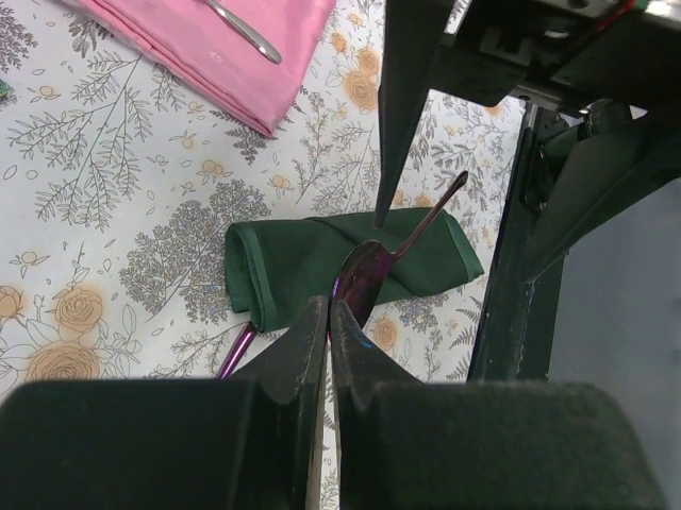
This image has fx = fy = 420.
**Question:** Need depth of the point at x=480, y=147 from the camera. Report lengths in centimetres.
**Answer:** 52.8

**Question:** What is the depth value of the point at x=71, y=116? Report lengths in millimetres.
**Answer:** 289

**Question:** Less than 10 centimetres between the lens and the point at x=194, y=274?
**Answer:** nope

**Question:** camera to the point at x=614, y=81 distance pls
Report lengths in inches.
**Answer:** 6.0

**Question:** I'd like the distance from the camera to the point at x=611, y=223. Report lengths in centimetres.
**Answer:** 67.4

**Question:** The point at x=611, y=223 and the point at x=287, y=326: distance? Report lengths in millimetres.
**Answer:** 617

